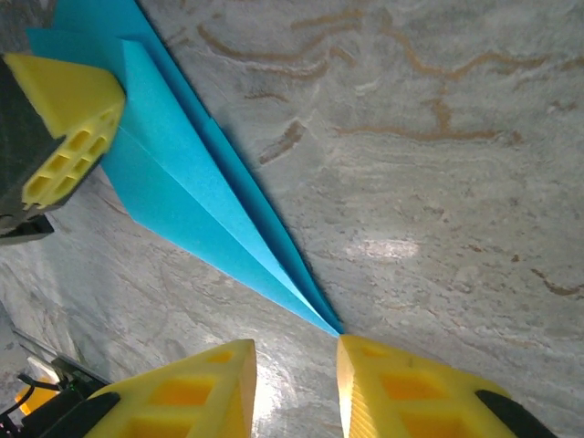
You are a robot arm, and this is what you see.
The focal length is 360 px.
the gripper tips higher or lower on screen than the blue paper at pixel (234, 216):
lower
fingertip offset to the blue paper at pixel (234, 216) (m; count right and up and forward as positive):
(-0.025, 0.011, 0.063)
